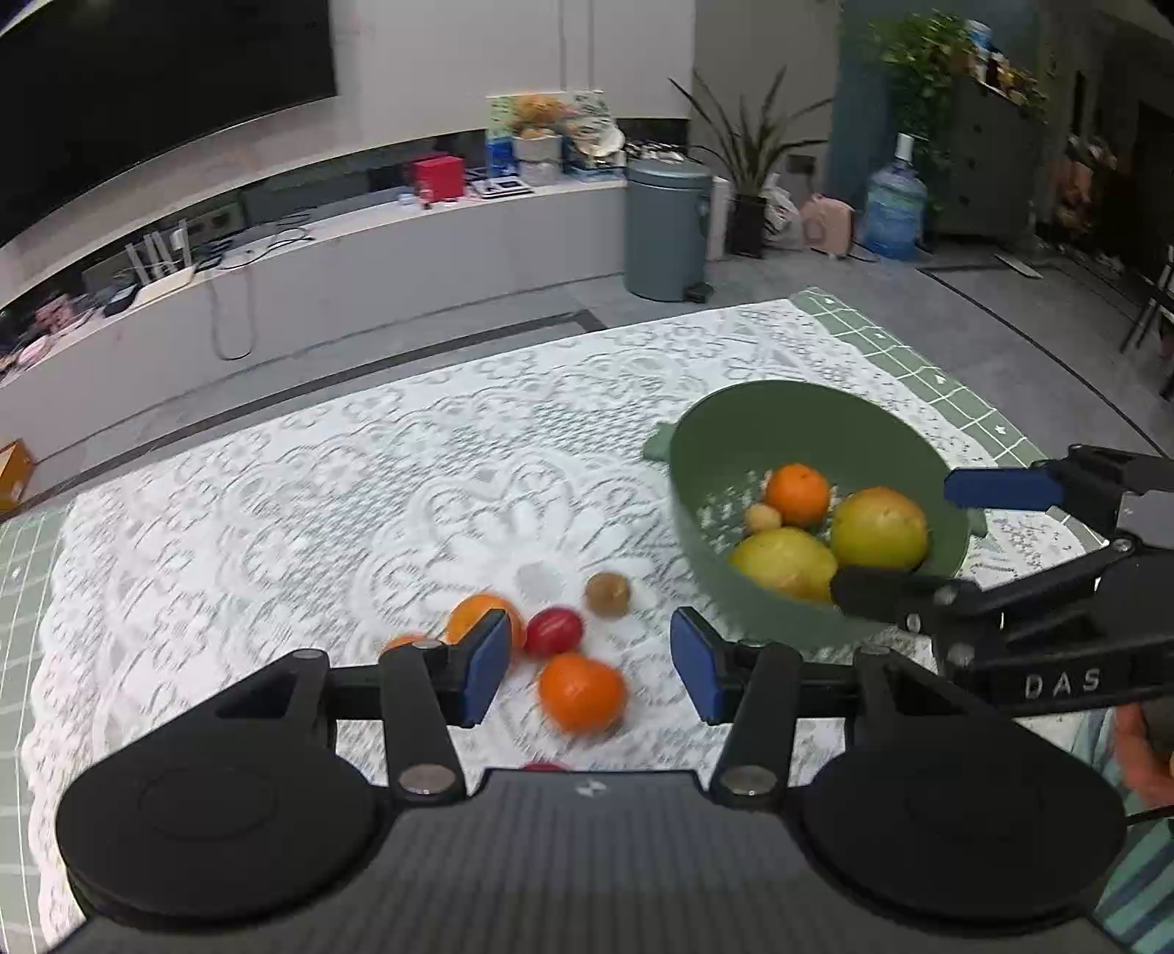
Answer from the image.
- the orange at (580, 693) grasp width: 4.6 cm
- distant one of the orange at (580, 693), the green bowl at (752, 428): the green bowl
